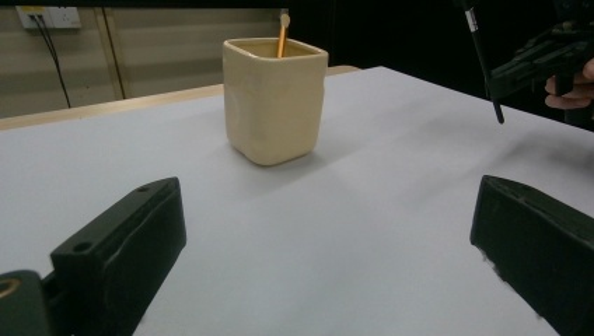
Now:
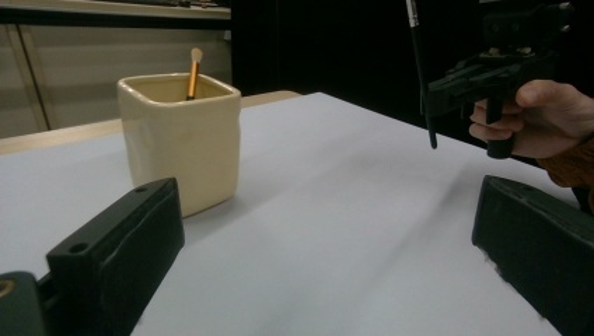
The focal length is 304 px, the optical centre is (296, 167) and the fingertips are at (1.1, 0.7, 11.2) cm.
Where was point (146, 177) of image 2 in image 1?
[242, 129]
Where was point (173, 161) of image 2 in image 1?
[269, 113]
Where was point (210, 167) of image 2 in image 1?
[298, 121]
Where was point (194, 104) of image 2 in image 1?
[291, 60]
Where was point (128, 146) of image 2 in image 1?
[226, 101]
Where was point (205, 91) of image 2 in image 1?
[291, 54]
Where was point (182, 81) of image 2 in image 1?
[271, 45]
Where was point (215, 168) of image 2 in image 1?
[301, 123]
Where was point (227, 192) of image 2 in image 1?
[308, 147]
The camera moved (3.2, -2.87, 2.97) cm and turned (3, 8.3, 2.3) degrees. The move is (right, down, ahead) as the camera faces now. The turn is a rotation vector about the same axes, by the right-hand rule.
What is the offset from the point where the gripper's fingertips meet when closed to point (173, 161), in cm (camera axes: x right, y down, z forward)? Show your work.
In image 1: (269, 113)
Lens distortion: small
With the camera's turn undone = (269, 113) rotated by (-3, -8.3, -2.3) degrees = (222, 130)
Parallax in x = 222 - 173 = 49 px
Pixels from centre = 222 - 296 = -74 px
Depth = (focal length × move right - pixels from centre × move ahead) / parallax = (304 × 3.2 - (-74) × 2.97) / 49 = (972.8 - (-219.78)) / 49 = 1192.58 / 49 = 24.3 cm
Right of the camera = (x - centre x) × depth / focal length = (173 - 296) × 24.3 / 304 = -9.8 cm
Down from the camera = (y - centre y) × depth / focal length = (161 - 167) × 24.3 / 304 = -0.5 cm
Offset = (right, down, depth) - fingertips = (-9.8, -0.5, 24.3) - (1.1, 0.7, 11.2) = (-10.9, -1.2, 13.1) cm
Is that point where the fingertips would close? no
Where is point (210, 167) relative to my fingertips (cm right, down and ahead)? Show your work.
In image 1: (298, 121)
Lens distortion: small
With the camera's turn undone = (298, 121) rotated by (-3, -8.3, -2.3) degrees = (252, 138)
Parallax in x = 252 - 210 = 42 px
Pixels from centre = 252 - 296 = -44 px
Depth = (focal length × move right - pixels from centre × move ahead) / parallax = (304 × 3.2 - (-44) × 2.97) / 42 = (972.8 - (-130.68)) / 42 = 1103.48 / 42 = 26.3 cm
Right of the camera = (x - centre x) × depth / focal length = (210 - 296) × 26.3 / 304 = -7.4 cm
Down from the camera = (y - centre y) × depth / focal length = (167 - 167) × 26.3 / 304 = 0.0 cm
Offset = (right, down, depth) - fingertips = (-7.4, 0.0, 26.3) - (1.1, 0.7, 11.2) = (-8.5, -0.7, 15.1) cm
Is that point where the fingertips would close? no
